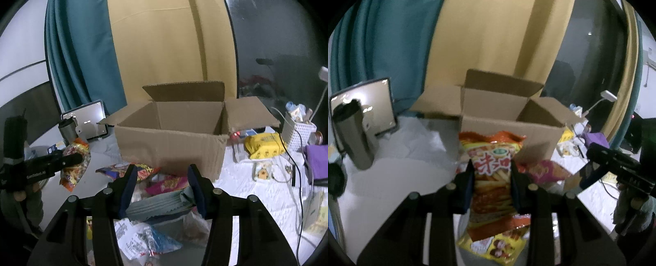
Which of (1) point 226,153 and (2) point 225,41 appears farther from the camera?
(1) point 226,153

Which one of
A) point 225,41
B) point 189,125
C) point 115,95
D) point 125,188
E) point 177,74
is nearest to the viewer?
point 125,188

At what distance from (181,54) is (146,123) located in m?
0.285

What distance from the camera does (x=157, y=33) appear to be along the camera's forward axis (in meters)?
0.330

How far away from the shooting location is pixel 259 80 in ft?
1.662

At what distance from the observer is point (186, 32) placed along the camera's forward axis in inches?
13.04

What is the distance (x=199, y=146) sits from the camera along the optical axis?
228 millimetres

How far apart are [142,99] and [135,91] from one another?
0.153ft

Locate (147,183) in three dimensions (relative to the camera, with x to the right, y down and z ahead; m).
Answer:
(-0.033, 0.109, 0.257)

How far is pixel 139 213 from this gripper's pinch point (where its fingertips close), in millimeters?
54

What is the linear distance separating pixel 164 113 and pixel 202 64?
0.808 feet

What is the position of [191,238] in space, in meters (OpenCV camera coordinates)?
(0.053, 0.193, 0.168)

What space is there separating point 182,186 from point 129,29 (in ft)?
1.658

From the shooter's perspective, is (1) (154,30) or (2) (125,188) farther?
(1) (154,30)

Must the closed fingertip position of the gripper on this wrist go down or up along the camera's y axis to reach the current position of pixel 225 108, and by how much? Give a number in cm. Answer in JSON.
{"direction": "up", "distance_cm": 11.0}

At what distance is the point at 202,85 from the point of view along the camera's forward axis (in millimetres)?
333

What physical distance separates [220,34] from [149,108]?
359 mm

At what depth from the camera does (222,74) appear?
0.325m

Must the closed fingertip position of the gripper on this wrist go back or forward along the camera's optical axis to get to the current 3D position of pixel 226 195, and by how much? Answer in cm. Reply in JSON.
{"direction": "back", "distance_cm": 6.4}

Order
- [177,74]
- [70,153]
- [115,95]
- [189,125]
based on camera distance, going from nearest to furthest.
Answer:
[70,153] → [177,74] → [189,125] → [115,95]

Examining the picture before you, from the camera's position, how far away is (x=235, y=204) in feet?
0.203

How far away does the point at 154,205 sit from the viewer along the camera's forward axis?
0.093m

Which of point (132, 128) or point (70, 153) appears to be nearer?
point (70, 153)

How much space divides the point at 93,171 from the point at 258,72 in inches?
36.19

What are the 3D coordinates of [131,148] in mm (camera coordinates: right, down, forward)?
(-77, 36, 306)

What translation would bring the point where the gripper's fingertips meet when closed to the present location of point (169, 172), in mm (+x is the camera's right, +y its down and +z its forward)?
(15, 52, 148)

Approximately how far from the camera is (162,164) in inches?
10.92
